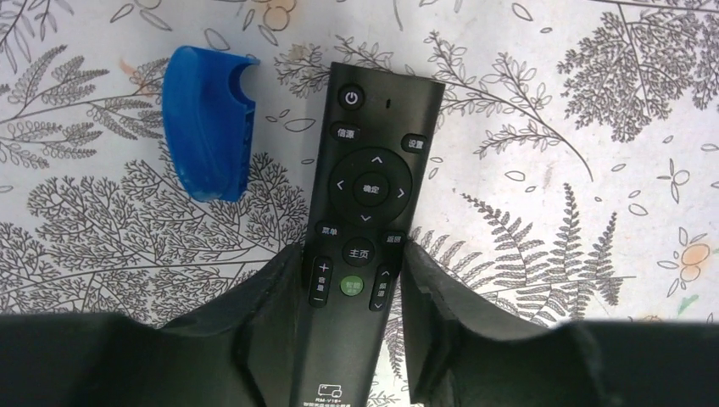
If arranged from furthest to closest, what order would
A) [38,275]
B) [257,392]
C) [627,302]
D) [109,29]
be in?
[627,302], [38,275], [109,29], [257,392]

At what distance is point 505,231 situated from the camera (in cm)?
15.5

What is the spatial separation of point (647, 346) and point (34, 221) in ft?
0.613

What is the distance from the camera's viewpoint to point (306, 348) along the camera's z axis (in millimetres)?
150

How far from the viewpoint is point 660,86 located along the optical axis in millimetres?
138

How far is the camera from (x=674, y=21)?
0.130 metres

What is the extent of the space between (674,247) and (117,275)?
244 mm

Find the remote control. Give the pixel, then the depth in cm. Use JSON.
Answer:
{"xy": [366, 181], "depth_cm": 12.8}

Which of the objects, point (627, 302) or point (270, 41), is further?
point (627, 302)

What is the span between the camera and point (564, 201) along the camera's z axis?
152 mm

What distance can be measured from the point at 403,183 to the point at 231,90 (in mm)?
64

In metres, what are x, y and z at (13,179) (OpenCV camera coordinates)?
(-0.129, -0.010, 0.134)

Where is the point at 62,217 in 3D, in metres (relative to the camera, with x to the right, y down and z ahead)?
(-0.116, 0.004, 0.140)

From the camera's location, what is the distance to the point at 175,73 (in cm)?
9.7

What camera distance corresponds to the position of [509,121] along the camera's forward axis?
0.455ft

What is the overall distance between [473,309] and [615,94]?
114mm

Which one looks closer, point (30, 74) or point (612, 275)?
point (30, 74)

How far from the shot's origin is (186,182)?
4.03 inches
